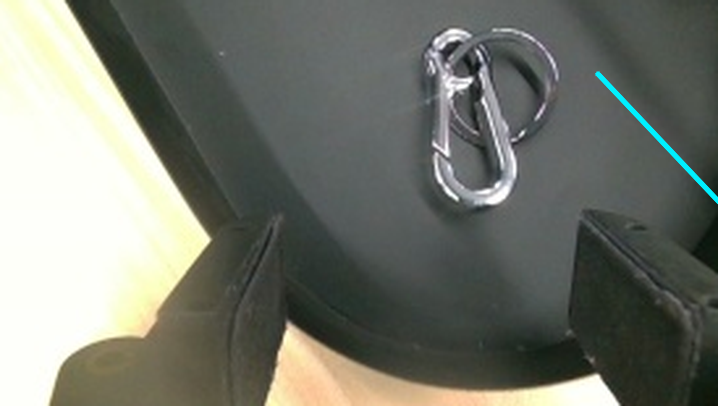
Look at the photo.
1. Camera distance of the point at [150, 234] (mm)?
160 mm from the camera.
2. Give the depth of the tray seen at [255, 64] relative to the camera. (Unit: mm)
Maybe 160 mm.
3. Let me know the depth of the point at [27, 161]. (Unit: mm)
Approximately 164 mm.
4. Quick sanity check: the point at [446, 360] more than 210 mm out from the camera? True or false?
false
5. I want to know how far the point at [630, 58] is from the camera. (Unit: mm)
Roughly 153 mm.
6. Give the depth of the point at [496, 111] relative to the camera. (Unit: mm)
152 mm from the camera.
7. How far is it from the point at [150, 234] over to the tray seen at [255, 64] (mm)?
Straight line: 56 mm.
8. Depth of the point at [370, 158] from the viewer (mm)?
Around 157 mm.
